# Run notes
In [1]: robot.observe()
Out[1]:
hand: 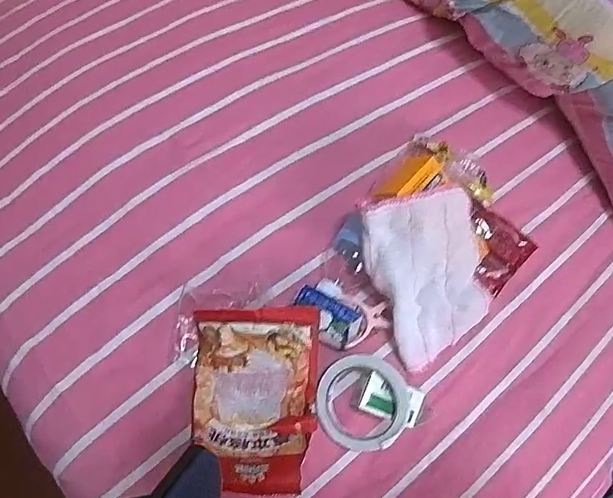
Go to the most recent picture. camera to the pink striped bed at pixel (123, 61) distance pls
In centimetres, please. 64.3 cm
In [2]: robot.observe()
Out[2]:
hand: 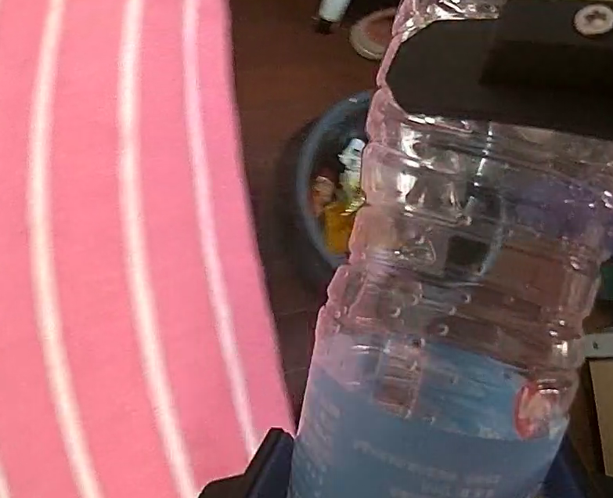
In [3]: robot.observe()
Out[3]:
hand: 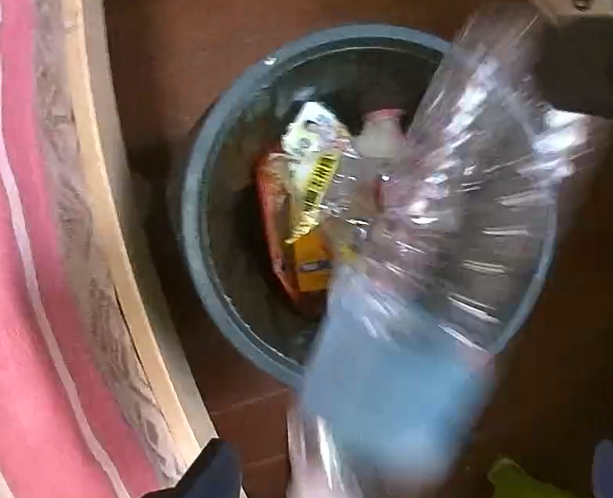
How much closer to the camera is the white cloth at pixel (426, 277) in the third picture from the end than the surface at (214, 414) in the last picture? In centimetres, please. 8.8 cm
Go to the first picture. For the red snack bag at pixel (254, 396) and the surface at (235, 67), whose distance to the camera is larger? The surface at (235, 67)
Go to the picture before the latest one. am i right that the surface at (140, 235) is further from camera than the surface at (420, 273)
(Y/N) Y
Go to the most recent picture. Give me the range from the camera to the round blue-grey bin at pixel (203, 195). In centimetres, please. 30.8 cm
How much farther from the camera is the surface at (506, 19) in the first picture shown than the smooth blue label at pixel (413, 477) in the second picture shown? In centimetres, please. 47.3 cm
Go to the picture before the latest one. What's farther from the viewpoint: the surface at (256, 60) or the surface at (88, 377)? The surface at (256, 60)
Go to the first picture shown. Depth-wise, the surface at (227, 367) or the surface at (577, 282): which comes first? The surface at (227, 367)
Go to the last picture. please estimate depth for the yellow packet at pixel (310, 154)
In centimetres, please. 40.1 cm
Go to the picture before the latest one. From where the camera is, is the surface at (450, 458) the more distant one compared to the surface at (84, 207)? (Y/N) N
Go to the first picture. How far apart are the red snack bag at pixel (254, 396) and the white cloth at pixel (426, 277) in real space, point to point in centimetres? 22.5 cm
